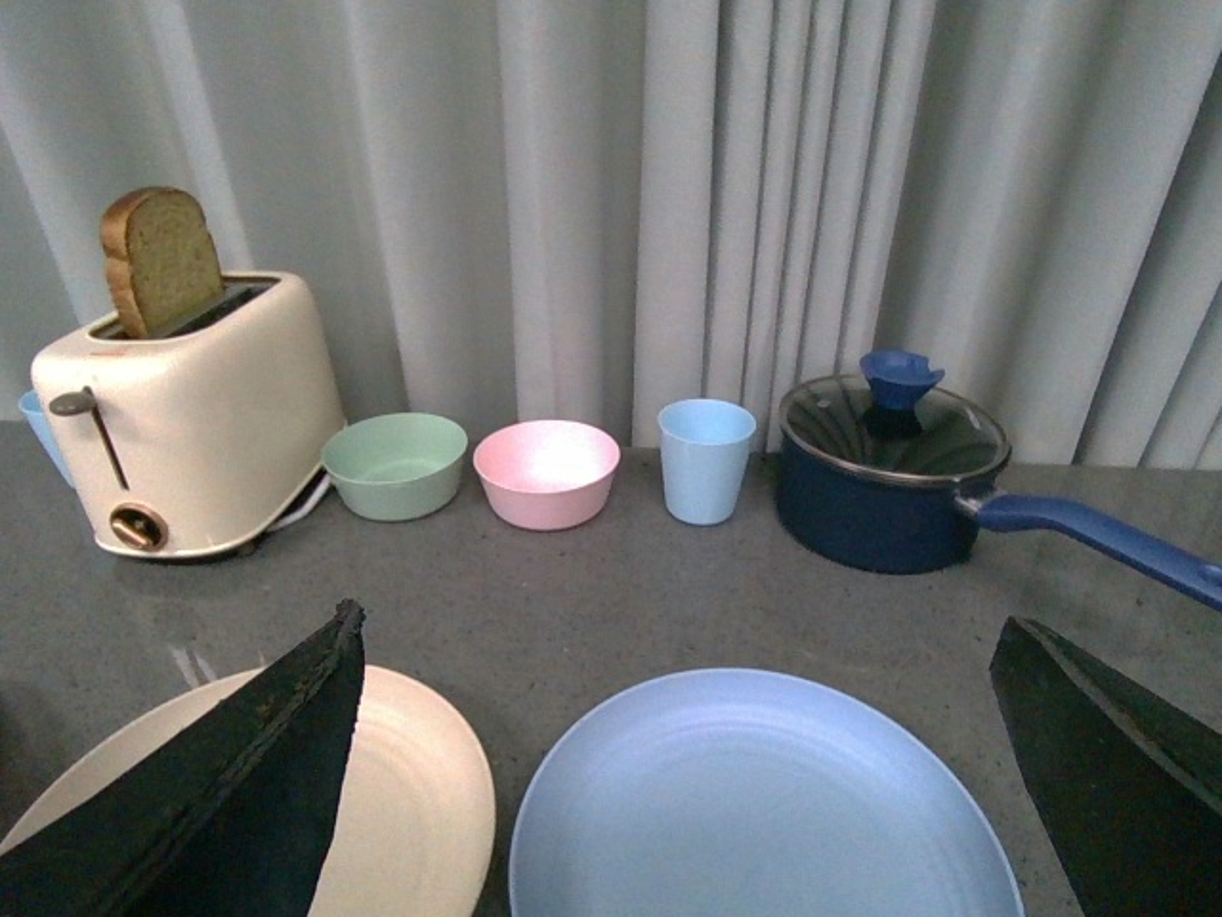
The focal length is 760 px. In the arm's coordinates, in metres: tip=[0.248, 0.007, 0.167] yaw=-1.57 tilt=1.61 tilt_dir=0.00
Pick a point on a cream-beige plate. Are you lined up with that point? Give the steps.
Cream-beige plate: pixel (409, 854)
Spot straight below the gripper: below the picture
Error right in the picture ~ -0.112 m
Error up in the picture ~ 0.155 m
Picture right, in the arm's axes = (cos(yaw), sin(yaw)) = (cos(-1.57), sin(-1.57)) = (0.001, -1.000)
Picture up, in the arm's axes = (-sin(yaw), cos(yaw)) = (1.000, 0.001)
Move = error right * picture right + error up * picture up = -0.112 * (0.001, -1.000) + 0.155 * (1.000, 0.001) = (0.155, 0.112) m
New position = tip + move = (0.248, 0.007) + (0.155, 0.112) = (0.403, 0.119) m
Distance to move = sqrt(0.155**2 + 0.112**2) = 0.191 m
Lined up (within 0.02 m)? 0.191 >= 0.02, so no
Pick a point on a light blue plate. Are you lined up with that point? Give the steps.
Light blue plate: pixel (715, 791)
Spot straight below the gripper: below the picture
Error right in the picture ~ 0.038 m
Error up in the picture ~ 0.192 m
Picture right, in the arm's axes = (cos(yaw), sin(yaw)) = (cos(-1.57), sin(-1.57)) = (0.001, -1.000)
Picture up, in the arm's axes = (-sin(yaw), cos(yaw)) = (1.000, 0.001)
Move = error right * picture right + error up * picture up = 0.038 * (0.001, -1.000) + 0.192 * (1.000, 0.001) = (0.192, -0.038) m
New position = tip + move = (0.248, 0.007) + (0.192, -0.038) = (0.440, -0.031) m
Distance to move = sqrt(0.192**2 + (-0.038)**2) = 0.196 m
Lined up (within 0.02 m)? 0.196 >= 0.02, so no
